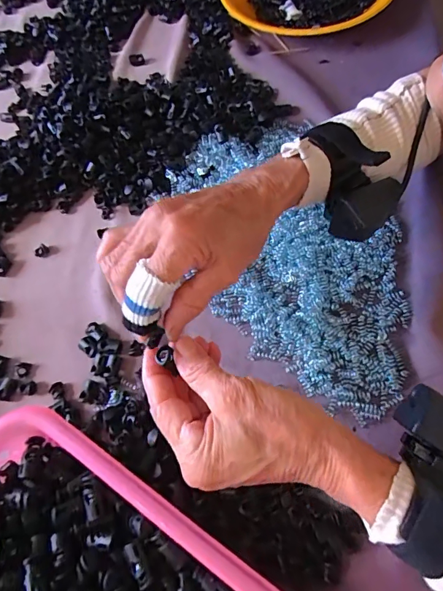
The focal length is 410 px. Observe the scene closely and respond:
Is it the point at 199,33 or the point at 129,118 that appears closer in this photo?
the point at 129,118

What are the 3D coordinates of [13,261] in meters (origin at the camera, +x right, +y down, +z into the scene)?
(-0.222, -0.040, 0.460)

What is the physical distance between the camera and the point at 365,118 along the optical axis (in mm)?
301

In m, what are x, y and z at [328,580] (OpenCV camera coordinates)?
(0.077, 0.199, 0.304)

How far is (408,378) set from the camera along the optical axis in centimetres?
34.1

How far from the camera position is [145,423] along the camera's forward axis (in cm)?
35.9

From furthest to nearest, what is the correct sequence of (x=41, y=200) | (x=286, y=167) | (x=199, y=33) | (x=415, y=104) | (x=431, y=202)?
1. (x=199, y=33)
2. (x=41, y=200)
3. (x=431, y=202)
4. (x=415, y=104)
5. (x=286, y=167)

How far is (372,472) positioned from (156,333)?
0.14m

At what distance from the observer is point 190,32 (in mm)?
552

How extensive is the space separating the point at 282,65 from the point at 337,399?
16.43 inches

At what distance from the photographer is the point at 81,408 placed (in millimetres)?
385

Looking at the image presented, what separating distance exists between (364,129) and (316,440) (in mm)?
230

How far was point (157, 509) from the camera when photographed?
280 mm

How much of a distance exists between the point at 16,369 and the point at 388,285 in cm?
35.6

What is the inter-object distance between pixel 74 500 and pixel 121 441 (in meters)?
0.05

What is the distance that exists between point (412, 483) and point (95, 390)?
0.27 m

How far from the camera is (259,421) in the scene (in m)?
0.23

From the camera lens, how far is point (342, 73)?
494 mm

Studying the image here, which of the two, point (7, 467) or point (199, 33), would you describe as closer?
point (7, 467)

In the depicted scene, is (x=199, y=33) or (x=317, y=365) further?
(x=199, y=33)

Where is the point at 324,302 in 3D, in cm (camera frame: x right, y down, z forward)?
(9.6, 0.5, 37.0)

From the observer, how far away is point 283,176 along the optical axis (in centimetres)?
26.7

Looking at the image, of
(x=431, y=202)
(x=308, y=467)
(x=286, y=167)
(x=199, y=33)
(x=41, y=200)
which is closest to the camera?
(x=308, y=467)
